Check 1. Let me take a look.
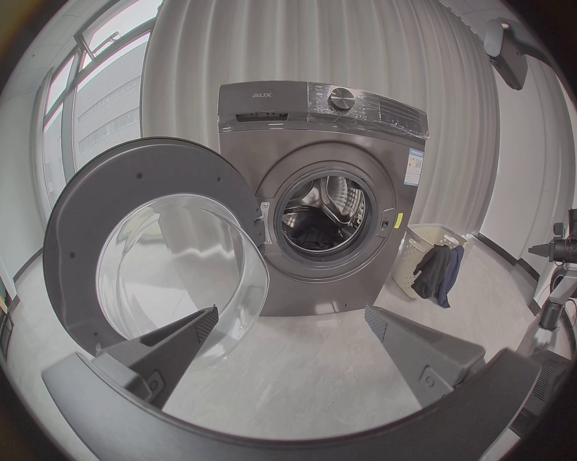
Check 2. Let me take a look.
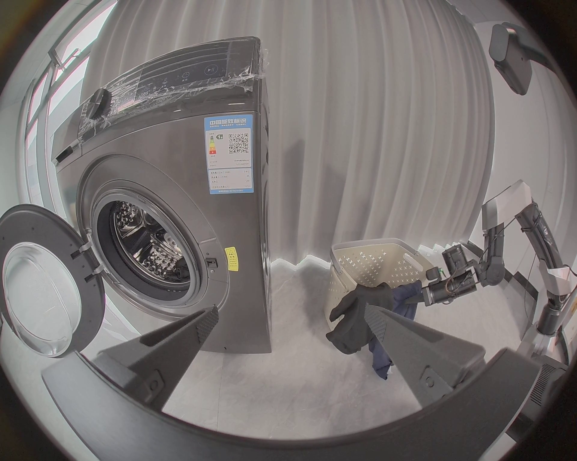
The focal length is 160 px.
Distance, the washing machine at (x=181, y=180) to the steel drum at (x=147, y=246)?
55.1 centimetres
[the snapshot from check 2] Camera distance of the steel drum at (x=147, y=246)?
51.5 centimetres
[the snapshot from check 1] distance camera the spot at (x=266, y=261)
49.5 centimetres
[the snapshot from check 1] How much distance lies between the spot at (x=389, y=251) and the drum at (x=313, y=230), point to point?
33.5 centimetres
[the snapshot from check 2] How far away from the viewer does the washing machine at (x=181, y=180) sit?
20.1 centimetres
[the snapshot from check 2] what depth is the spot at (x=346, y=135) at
66.5 centimetres
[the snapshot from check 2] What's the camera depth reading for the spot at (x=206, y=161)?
19.3 centimetres
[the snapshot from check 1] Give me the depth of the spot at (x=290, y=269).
52.2 centimetres
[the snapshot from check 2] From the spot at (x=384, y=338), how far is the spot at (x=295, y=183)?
75.2 centimetres
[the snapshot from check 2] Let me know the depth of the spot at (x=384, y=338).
6.9 centimetres
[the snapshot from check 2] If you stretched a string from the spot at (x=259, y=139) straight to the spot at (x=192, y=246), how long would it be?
22.0 centimetres
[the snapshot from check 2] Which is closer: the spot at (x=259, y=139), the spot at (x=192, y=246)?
the spot at (x=259, y=139)
